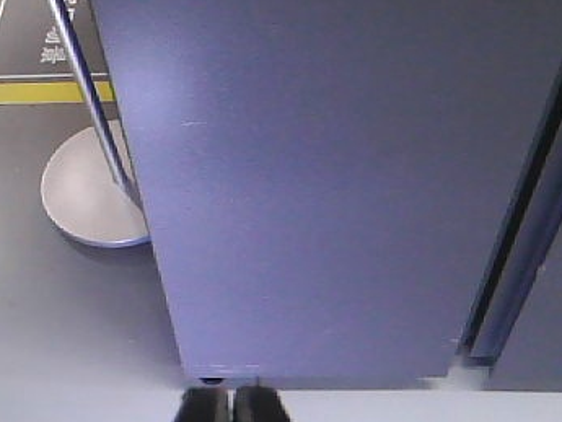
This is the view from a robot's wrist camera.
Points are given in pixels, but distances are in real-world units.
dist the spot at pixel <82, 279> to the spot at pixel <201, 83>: 682 millimeters
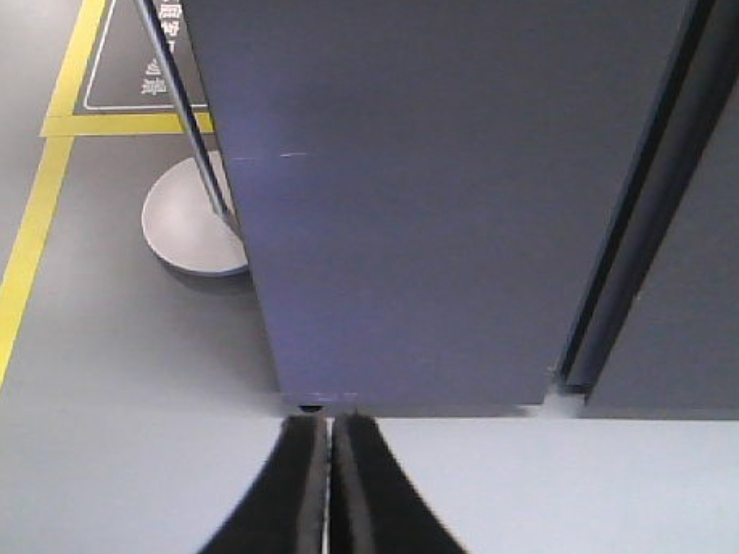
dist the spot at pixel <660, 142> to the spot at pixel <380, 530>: 710 millimeters
